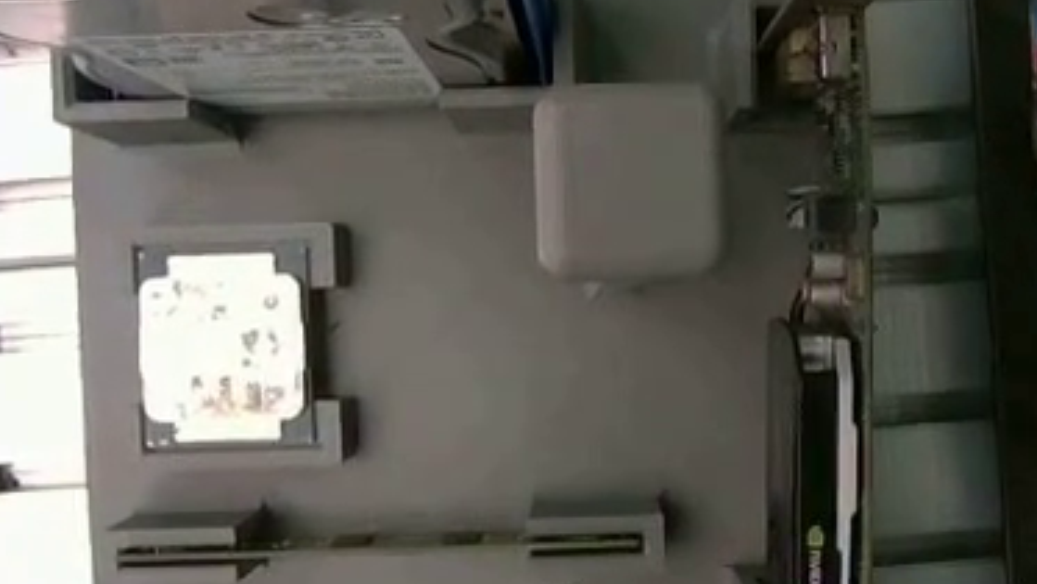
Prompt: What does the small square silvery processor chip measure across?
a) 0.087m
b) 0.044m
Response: b) 0.044m

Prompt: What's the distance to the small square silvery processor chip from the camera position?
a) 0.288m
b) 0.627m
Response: a) 0.288m

